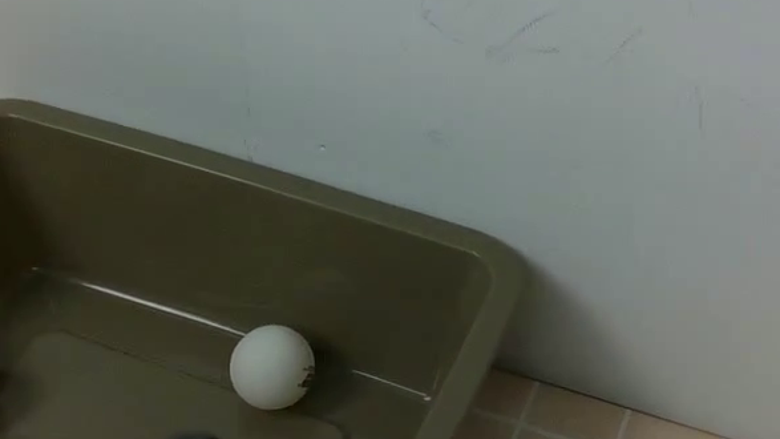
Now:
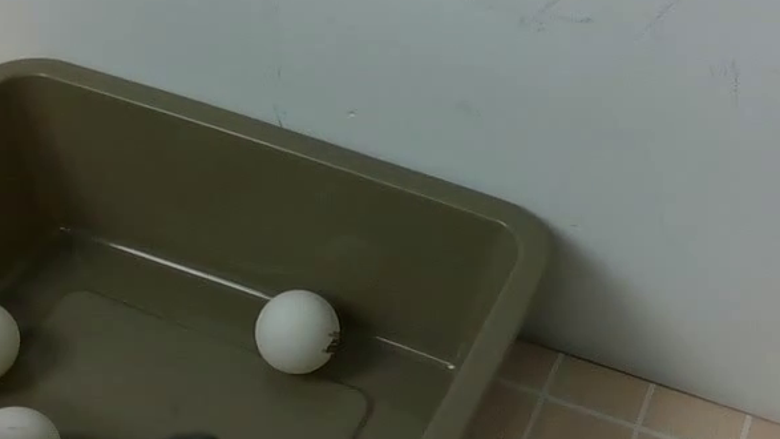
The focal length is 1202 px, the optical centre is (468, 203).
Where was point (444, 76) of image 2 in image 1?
[413, 109]
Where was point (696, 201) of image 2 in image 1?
[666, 227]
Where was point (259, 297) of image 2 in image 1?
[233, 333]
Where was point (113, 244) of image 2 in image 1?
[86, 283]
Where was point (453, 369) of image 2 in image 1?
[429, 400]
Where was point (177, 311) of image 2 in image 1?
[151, 350]
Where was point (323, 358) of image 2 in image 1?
[298, 393]
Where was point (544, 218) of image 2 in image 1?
[516, 248]
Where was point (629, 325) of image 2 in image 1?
[603, 352]
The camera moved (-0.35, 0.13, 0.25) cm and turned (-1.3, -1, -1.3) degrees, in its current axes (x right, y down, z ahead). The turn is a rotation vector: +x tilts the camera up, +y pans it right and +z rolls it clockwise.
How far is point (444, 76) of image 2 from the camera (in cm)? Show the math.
Same point in image 1: (413, 109)
Lens distortion: small
With the camera's turn undone = (413, 109) rotated by (1.3, 1, 1.3) degrees = (436, 81)
Disparity in x = 436 - 444 = -8 px, too small to triangulate
Depth ≈ 52.7 cm
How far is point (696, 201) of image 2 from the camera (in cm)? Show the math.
Same point in image 1: (666, 227)
Lens distortion: small
With the camera's turn undone = (666, 227) rotated by (1.3, 1, 1.3) degrees = (687, 204)
Disparity in x = 687 - 696 = -9 px, too small to triangulate
Depth ≈ 52.0 cm
